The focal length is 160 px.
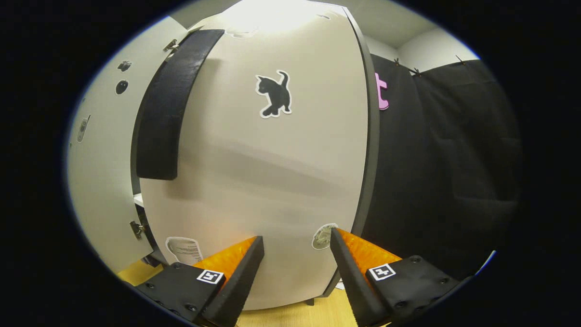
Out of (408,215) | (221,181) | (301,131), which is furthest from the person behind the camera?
(408,215)

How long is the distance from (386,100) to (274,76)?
2.664ft

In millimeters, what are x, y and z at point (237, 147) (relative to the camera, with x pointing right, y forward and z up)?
(-47, 130, 16)

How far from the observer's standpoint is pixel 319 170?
0.165m

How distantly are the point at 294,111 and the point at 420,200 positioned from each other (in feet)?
3.200

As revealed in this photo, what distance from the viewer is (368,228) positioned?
66.3 centimetres

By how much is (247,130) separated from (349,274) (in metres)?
0.152

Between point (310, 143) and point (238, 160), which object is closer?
point (238, 160)

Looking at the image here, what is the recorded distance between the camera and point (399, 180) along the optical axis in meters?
0.661

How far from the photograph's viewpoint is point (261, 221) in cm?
14.6

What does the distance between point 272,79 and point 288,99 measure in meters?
0.030

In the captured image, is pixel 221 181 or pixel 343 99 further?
pixel 343 99

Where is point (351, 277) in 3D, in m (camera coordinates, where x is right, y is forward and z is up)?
(0.038, 0.065, -0.081)

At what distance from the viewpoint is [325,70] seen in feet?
0.512

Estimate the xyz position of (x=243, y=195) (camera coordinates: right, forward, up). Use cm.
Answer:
(-4.4, 13.7, -3.3)

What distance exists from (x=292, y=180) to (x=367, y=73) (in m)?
0.219

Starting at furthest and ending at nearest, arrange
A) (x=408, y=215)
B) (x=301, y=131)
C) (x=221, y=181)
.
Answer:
(x=408, y=215)
(x=301, y=131)
(x=221, y=181)

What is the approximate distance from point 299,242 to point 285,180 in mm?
94

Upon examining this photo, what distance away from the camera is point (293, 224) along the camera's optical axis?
16.0 centimetres

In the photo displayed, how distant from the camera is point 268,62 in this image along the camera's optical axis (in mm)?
129

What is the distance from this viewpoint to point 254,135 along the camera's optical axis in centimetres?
13.5

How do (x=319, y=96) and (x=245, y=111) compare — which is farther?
(x=319, y=96)

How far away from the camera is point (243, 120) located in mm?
129
